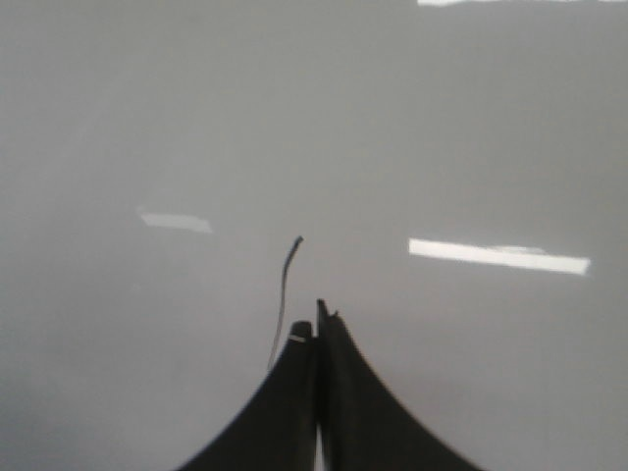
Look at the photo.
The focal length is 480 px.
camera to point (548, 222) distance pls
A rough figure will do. 38 cm.
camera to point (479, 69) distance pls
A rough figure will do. 41 cm.
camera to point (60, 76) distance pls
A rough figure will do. 52 cm.
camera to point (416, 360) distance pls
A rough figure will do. 39 cm.
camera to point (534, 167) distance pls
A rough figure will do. 39 cm.
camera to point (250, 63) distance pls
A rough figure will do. 47 cm.
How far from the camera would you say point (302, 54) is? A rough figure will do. 46 cm.
